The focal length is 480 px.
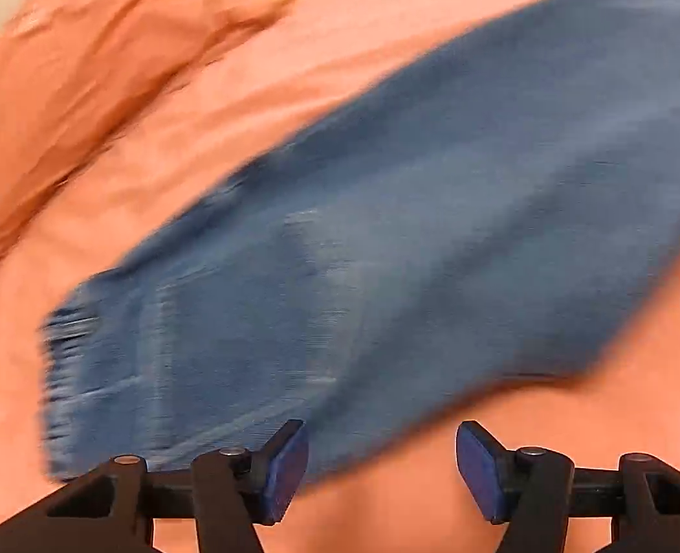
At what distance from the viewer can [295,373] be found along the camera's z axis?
0.235 metres

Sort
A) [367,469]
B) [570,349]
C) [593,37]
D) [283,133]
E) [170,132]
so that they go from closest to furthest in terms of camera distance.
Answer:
[570,349] < [367,469] < [593,37] < [283,133] < [170,132]

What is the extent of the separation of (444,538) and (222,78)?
1.846ft

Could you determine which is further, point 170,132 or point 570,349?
point 170,132

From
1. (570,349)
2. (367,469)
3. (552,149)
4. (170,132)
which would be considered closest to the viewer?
(570,349)

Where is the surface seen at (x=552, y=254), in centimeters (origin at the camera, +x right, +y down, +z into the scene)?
(9.7, -1.1, 20.6)

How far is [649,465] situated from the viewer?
78 millimetres

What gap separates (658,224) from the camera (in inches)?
7.61

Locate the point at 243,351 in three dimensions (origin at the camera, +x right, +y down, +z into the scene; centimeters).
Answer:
(-5.2, 4.0, 25.1)

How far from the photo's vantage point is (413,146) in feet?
1.006

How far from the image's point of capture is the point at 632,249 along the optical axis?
19.2 cm

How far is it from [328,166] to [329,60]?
183 millimetres

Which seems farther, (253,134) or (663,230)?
(253,134)

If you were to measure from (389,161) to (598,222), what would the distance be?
14.5cm

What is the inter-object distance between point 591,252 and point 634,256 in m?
0.021

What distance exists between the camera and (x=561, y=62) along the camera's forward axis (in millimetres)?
291

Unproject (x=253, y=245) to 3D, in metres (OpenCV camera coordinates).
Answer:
(-0.055, -0.020, 0.299)

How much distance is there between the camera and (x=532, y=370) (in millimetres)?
196

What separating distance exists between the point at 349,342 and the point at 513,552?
0.565 ft

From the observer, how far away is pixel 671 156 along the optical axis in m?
0.210

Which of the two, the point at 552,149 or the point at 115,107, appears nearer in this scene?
the point at 552,149

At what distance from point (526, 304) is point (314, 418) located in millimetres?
112

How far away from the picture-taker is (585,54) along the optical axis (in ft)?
0.932
